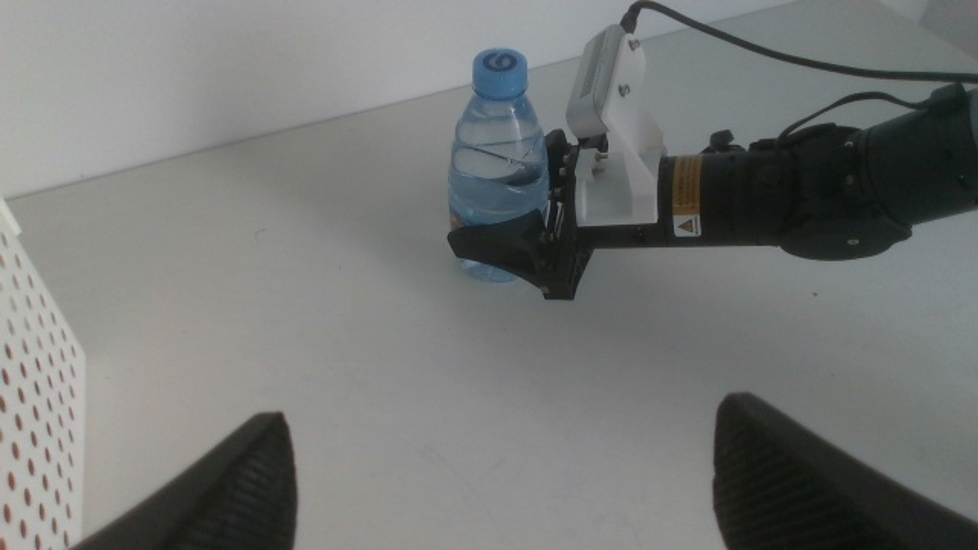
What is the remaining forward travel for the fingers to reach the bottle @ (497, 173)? 0.304 m
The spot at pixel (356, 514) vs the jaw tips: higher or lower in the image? lower
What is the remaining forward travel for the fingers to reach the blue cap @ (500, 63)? 0.300 m
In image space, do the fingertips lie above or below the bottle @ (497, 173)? below
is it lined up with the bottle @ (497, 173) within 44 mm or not yes
